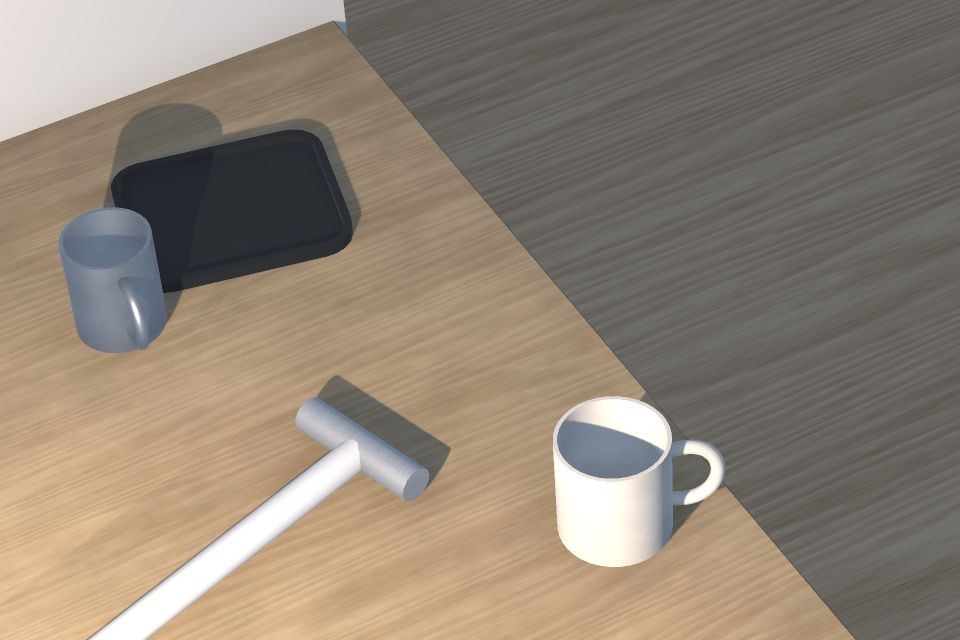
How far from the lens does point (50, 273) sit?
2.192 metres

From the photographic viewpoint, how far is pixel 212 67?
7.779ft

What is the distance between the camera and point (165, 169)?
2272 mm

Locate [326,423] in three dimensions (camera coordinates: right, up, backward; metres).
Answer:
(-0.111, -0.075, -2.020)

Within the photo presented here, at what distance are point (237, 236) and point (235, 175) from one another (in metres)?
0.075

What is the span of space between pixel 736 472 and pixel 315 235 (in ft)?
3.433

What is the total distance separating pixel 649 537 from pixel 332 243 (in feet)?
1.327

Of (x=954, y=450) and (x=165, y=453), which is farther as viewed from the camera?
(x=954, y=450)

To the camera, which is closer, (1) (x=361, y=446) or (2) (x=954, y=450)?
(1) (x=361, y=446)

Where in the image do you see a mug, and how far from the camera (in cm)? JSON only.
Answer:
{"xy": [625, 504], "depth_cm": 189.5}

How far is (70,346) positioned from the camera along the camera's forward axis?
2131 millimetres

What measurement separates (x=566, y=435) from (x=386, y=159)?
1.369ft

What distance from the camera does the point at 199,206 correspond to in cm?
223.6

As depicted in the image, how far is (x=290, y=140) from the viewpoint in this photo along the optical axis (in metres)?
2.288

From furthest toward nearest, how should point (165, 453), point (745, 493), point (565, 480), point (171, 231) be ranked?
point (745, 493), point (171, 231), point (165, 453), point (565, 480)

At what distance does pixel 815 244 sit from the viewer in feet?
11.155

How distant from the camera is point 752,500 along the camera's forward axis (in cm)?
310.1

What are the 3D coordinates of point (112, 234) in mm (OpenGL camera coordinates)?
(-280, 65, -2129)
